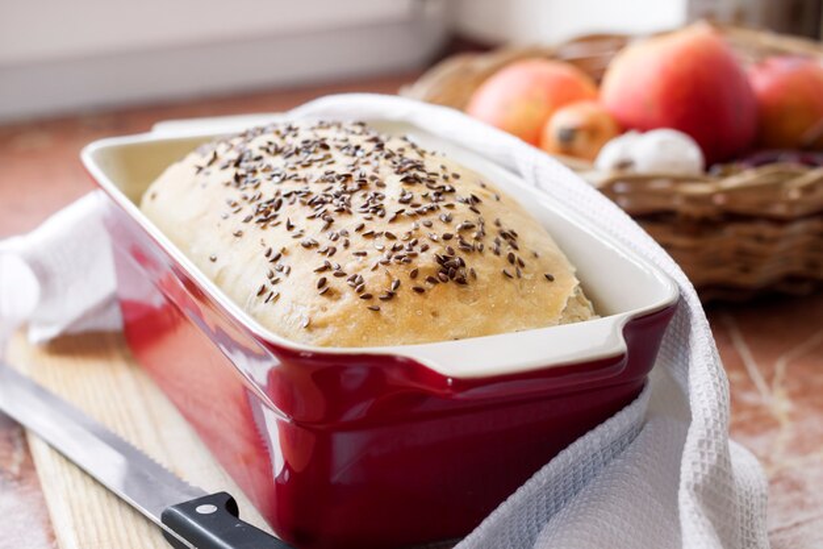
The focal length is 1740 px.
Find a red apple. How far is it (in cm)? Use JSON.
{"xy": [684, 90], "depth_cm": 95.9}
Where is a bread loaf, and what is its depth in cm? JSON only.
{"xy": [362, 237], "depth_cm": 71.5}
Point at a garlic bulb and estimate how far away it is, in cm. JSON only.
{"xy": [652, 153], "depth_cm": 90.2}
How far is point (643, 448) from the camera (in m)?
0.701
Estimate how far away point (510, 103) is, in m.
0.983
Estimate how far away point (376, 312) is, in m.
0.678
